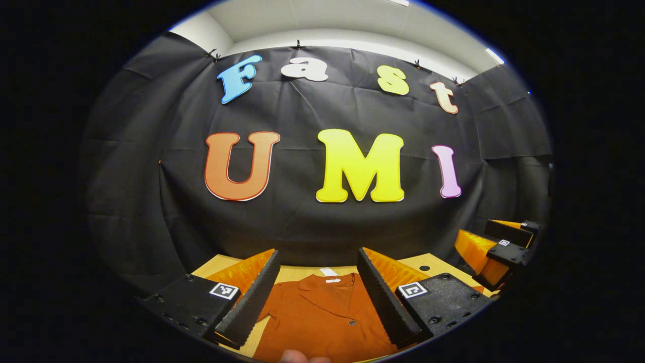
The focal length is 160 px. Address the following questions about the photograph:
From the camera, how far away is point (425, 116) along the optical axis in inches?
23.15

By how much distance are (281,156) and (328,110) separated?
280mm

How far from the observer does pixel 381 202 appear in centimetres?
56.7

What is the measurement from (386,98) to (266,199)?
2.333 feet

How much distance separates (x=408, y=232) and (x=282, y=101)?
2.703 feet

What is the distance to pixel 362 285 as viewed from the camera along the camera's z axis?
0.456 metres

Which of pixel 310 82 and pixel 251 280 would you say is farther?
pixel 310 82

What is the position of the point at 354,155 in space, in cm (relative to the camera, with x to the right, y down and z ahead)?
(12.2, -12.3, 57.3)

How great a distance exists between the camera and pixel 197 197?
0.521 metres

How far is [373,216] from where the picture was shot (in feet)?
1.849

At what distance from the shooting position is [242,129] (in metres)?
0.569

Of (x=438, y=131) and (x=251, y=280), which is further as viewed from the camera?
(x=438, y=131)

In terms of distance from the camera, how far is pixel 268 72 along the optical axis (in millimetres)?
576

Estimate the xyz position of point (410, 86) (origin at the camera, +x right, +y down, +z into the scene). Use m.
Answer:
(0.466, -0.582, 0.595)

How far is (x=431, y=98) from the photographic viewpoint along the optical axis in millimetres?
596

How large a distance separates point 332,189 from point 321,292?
0.413 m

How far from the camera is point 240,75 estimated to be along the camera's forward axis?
1.864 feet

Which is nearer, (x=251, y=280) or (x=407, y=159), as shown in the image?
(x=251, y=280)

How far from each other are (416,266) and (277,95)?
1076 mm

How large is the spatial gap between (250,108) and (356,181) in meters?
0.564

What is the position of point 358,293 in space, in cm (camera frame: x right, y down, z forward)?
(12.4, 40.9, 41.2)
